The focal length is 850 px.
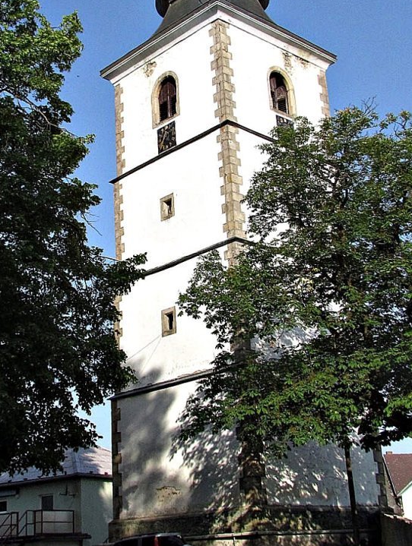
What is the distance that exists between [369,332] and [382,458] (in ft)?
25.0

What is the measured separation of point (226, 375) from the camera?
2097cm

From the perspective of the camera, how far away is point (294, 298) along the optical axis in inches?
790

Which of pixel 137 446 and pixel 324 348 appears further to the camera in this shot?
pixel 137 446

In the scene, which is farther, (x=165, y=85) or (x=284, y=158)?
(x=165, y=85)

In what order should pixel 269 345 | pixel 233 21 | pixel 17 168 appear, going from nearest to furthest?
pixel 17 168, pixel 269 345, pixel 233 21

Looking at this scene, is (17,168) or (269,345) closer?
(17,168)

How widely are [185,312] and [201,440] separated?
4.41 m

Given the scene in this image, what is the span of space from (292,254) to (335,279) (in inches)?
47.9

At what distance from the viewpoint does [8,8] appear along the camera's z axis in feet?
63.1

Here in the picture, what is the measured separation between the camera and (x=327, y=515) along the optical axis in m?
23.1

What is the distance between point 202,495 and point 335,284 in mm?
7263

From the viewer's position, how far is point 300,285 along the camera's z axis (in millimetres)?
20782

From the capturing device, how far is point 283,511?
22.1 meters

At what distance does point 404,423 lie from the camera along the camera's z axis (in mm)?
19391

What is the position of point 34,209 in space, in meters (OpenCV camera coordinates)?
(-3.55, -1.32, 17.33)

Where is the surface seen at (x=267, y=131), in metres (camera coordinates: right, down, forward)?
(1.98, -4.57, 27.53)

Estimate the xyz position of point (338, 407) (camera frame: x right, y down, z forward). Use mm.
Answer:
(2772, 2823, 18074)

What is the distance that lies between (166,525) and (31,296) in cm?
901

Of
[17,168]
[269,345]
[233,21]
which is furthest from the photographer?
[233,21]

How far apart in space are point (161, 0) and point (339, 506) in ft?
64.5

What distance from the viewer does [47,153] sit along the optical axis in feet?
59.7

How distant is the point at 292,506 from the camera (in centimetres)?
2248
